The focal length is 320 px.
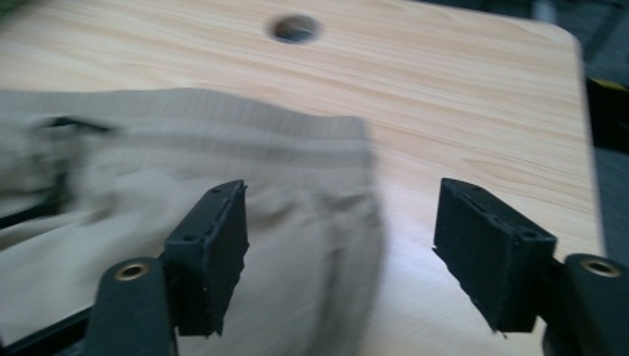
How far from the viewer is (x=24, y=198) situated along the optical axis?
0.210 meters

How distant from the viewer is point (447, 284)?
0.177 metres

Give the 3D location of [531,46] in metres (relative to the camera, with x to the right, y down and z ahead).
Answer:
(0.197, -0.119, 0.290)

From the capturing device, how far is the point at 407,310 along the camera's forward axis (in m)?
0.170

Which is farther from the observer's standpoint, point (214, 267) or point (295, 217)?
point (295, 217)

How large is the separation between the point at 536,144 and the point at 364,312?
173 mm

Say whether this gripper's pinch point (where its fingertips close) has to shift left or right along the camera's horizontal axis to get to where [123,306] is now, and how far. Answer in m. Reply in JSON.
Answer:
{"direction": "left", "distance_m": 0.042}

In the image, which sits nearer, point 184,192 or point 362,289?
point 362,289

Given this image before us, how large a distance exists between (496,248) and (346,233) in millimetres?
124

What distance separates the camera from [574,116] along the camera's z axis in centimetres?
24.2

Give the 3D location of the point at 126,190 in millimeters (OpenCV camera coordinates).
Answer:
(-119, 8, 204)

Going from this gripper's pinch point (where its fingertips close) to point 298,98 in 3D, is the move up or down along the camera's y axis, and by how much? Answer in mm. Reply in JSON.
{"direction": "up", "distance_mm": 70}

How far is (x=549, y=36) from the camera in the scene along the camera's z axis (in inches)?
11.70

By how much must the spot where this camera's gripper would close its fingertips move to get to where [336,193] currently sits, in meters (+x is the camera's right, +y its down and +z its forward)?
(0.005, 0.004, 0.097)

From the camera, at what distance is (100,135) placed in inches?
9.38

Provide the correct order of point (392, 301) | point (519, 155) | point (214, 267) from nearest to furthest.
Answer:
point (214, 267)
point (392, 301)
point (519, 155)

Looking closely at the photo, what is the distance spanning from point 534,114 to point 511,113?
1.8cm

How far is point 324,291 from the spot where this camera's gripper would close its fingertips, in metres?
0.081

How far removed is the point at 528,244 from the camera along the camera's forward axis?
0.216 feet

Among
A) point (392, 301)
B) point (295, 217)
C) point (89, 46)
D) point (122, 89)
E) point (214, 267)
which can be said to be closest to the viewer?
point (214, 267)

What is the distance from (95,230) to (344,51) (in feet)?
0.777

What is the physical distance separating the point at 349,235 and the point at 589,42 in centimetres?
167.8

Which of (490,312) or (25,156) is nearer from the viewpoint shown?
(490,312)

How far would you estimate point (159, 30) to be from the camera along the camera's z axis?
1.026 ft

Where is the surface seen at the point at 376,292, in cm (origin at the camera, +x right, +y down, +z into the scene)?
(3.4, 6.3, 17.5)

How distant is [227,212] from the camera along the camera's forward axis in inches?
3.21
